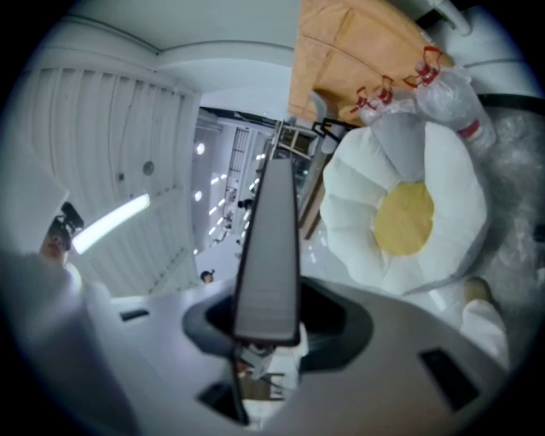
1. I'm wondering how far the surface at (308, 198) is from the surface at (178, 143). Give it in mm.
2551 millimeters
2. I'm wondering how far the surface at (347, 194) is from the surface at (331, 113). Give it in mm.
693 millimeters
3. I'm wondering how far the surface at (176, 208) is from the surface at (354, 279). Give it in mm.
3226 millimeters
